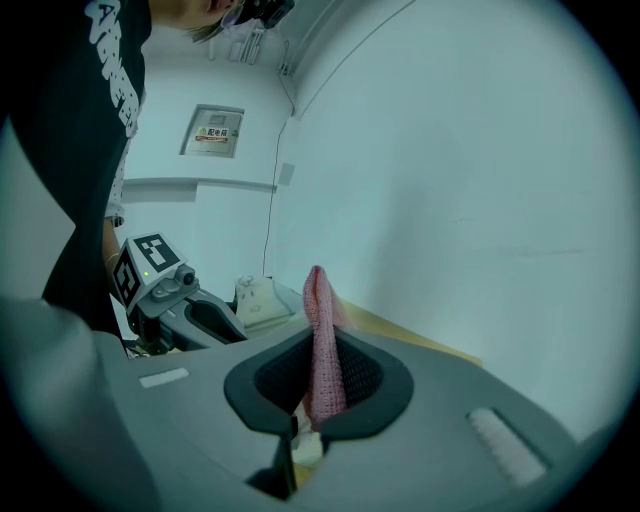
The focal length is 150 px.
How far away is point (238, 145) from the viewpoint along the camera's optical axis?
102.0cm

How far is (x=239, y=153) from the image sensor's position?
103.1 cm

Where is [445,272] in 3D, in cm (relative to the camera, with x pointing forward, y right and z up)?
(29.5, 29.4, -5.0)

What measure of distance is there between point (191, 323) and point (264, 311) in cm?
17.3

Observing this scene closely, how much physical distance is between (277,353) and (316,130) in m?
1.14

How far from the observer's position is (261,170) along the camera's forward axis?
1119 millimetres

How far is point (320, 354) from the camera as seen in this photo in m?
0.08

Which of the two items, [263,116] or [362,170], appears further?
[263,116]

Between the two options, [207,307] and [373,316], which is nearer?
[207,307]

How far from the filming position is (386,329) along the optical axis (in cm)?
38.9

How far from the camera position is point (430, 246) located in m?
0.33

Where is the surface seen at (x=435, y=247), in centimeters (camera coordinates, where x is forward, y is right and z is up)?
(31.8, 28.0, 1.0)

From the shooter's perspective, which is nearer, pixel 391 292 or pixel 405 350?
pixel 405 350

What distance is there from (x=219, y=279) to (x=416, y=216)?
132.7cm

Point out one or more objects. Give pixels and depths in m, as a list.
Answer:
- cloth [320,330]: 0.091 m

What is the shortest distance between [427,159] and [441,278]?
310 mm

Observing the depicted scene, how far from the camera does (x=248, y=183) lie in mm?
1105

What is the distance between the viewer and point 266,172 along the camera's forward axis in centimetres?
113.8
